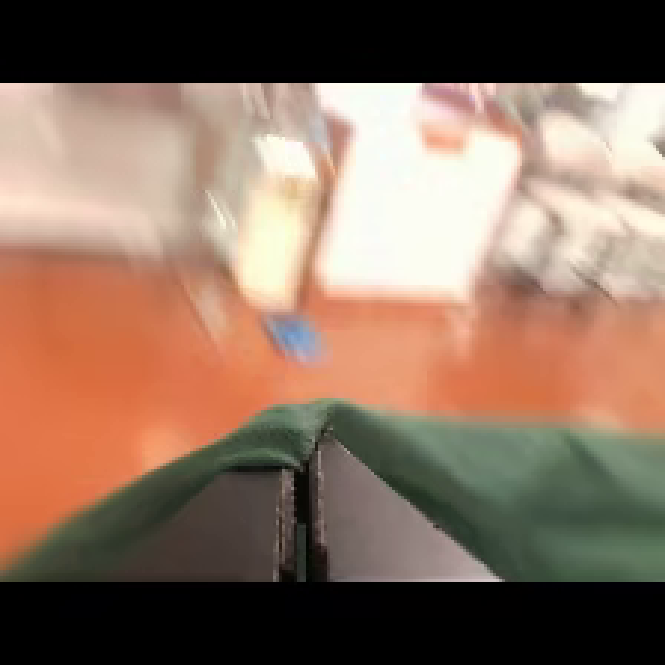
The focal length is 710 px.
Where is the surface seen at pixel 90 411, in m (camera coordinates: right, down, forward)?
(-0.494, 0.151, 1.607)

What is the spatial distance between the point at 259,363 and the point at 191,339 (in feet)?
0.673

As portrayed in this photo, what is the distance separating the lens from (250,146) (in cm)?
232.1

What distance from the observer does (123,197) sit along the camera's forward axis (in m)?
2.334

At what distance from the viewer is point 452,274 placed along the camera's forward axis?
293.6 centimetres

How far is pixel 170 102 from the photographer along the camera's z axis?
88.88 inches

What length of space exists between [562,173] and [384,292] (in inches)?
41.84

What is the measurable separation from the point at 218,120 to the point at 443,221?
0.973 m

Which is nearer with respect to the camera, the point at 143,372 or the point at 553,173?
the point at 143,372

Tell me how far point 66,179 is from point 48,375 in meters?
0.817

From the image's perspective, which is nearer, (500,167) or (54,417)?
(54,417)

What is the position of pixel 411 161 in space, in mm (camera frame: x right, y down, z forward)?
(363, -654, 2556)

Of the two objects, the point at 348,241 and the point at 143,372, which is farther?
the point at 348,241

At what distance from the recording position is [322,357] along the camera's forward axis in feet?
7.123

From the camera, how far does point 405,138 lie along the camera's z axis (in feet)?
8.188

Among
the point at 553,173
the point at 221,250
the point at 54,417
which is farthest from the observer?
the point at 553,173

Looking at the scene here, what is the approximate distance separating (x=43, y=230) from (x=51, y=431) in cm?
96.8

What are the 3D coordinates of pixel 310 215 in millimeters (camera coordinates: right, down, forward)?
(1, -448, 2480)

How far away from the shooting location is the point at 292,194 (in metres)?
2.385

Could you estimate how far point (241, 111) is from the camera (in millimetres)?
2281

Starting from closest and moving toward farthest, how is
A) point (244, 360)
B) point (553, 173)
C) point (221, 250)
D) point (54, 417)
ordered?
point (54, 417)
point (244, 360)
point (221, 250)
point (553, 173)

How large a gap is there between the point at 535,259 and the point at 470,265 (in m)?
0.523

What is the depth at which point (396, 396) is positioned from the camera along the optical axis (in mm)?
2102
